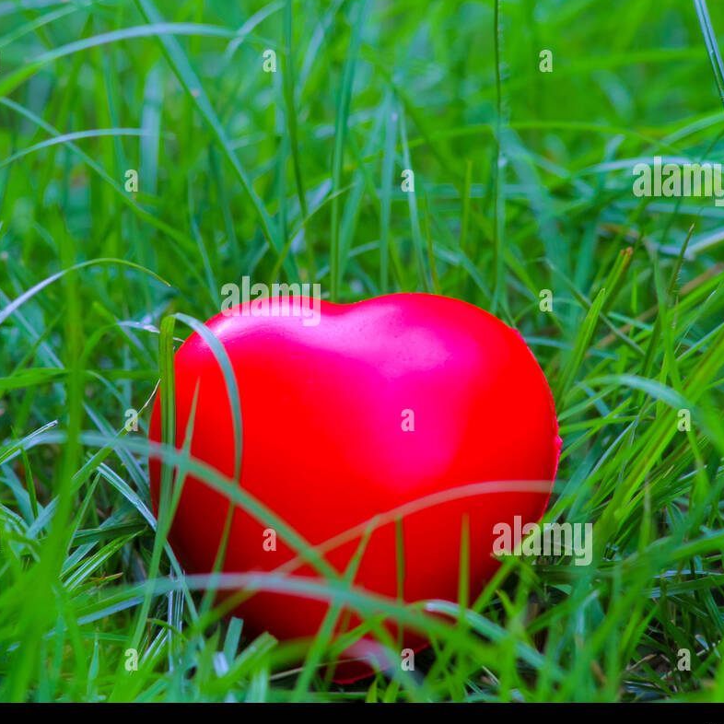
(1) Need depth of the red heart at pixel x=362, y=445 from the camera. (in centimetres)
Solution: Approx. 25.0cm
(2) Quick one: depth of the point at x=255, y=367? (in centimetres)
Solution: Approx. 25.5cm
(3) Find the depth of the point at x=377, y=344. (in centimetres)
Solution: Approx. 25.6cm
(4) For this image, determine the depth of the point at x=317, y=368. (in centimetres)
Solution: Approx. 25.4cm
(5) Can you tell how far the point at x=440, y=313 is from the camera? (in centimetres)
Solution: Approx. 26.0cm
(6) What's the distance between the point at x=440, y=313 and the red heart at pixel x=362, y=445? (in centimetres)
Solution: Approx. 2.8cm
